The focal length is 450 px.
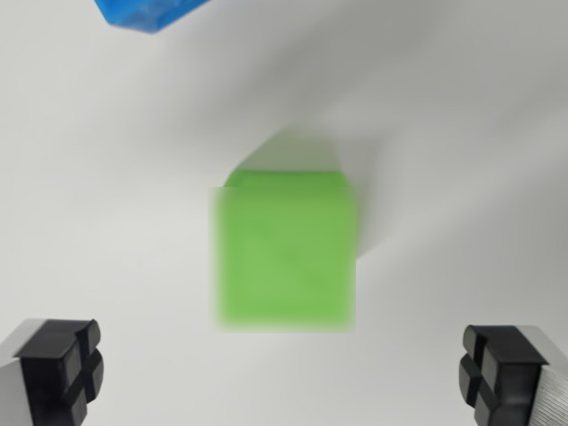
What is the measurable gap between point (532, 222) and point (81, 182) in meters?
0.221

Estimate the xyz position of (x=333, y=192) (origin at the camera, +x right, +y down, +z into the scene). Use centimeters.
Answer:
(2.0, -0.8, 18.0)

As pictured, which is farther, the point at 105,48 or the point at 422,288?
the point at 422,288

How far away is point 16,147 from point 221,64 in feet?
0.345

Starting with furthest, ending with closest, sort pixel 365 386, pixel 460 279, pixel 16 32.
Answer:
pixel 365 386
pixel 460 279
pixel 16 32

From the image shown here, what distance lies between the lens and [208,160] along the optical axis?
0.716ft

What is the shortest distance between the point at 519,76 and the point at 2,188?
248 mm

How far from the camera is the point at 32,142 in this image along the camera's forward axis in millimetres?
217

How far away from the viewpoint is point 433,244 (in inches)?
9.00

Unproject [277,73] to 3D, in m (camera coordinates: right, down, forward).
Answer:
(-0.003, -0.063, 0.206)

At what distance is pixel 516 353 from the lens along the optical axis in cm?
9.8

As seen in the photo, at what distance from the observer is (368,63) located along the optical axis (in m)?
0.204

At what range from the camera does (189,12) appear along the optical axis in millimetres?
196

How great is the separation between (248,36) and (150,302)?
0.142m

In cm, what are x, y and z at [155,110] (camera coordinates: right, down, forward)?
(-5.9, -4.7, 21.2)

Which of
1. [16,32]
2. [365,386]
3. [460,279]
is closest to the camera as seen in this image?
[16,32]

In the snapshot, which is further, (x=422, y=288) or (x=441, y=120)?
(x=422, y=288)

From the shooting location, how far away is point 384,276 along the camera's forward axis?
23.4cm

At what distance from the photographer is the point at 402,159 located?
216mm

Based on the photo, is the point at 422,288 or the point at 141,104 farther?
the point at 422,288

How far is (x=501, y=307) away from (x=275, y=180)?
0.139 metres

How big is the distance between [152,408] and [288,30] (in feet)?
0.703

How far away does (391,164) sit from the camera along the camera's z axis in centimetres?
21.7
